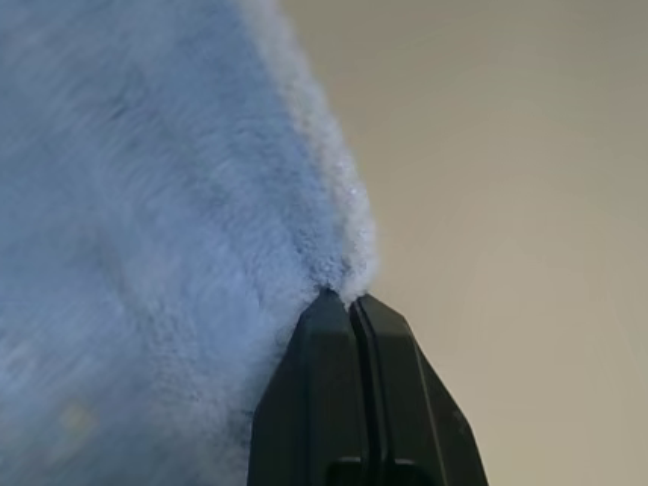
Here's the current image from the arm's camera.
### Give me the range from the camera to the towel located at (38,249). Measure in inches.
4.5

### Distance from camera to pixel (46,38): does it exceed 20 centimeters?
no

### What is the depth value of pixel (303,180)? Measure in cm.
11.7

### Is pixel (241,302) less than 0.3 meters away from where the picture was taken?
yes

